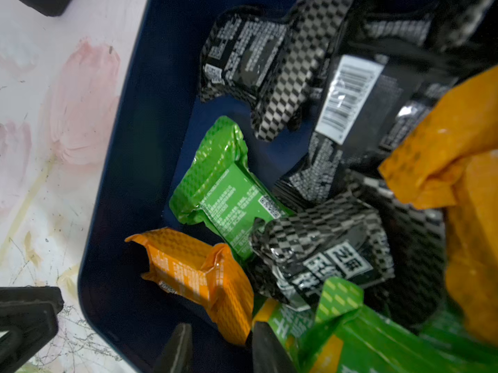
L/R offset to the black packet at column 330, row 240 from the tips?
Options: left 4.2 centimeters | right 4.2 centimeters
right 4.2 centimeters
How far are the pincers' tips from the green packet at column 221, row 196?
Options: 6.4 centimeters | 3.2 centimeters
6.4 centimeters
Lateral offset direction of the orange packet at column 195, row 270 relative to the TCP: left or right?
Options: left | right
left
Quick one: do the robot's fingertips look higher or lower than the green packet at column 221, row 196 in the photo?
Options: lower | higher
lower
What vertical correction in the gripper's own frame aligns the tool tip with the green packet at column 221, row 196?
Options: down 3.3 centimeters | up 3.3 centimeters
up 3.3 centimeters
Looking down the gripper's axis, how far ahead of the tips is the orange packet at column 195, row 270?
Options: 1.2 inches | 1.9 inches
1.2 inches
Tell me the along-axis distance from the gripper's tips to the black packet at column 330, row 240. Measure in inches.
0.4 inches
